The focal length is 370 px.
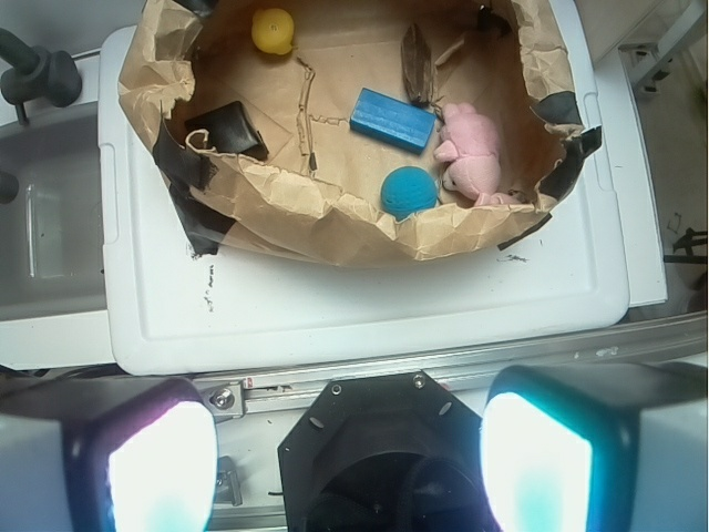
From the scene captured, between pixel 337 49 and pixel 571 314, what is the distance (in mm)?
288

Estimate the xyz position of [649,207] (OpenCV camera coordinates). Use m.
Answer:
(0.267, -0.054, 0.291)

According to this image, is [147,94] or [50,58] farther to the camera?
[50,58]

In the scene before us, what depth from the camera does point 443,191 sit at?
28.5 cm

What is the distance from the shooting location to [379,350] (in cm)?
28.5

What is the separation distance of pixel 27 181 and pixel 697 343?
0.62 meters

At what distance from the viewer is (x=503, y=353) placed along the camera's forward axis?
0.933ft

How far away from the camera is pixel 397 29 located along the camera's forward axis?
0.29 meters

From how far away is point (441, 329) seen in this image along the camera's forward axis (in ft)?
0.94

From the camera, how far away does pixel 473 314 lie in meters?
0.29

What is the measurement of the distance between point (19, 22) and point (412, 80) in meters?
0.35

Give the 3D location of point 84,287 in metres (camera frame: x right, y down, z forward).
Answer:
(-0.220, 0.014, 0.308)

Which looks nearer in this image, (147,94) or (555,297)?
(147,94)

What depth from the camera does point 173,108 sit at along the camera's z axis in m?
0.19

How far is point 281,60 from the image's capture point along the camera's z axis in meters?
0.30

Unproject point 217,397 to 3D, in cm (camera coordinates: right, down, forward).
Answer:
(-9.3, 9.8, 28.2)

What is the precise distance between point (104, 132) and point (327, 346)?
0.26 meters

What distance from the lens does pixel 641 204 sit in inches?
11.44

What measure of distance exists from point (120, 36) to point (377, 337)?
344mm

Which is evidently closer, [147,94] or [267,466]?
[147,94]

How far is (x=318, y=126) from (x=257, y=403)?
22.6 centimetres
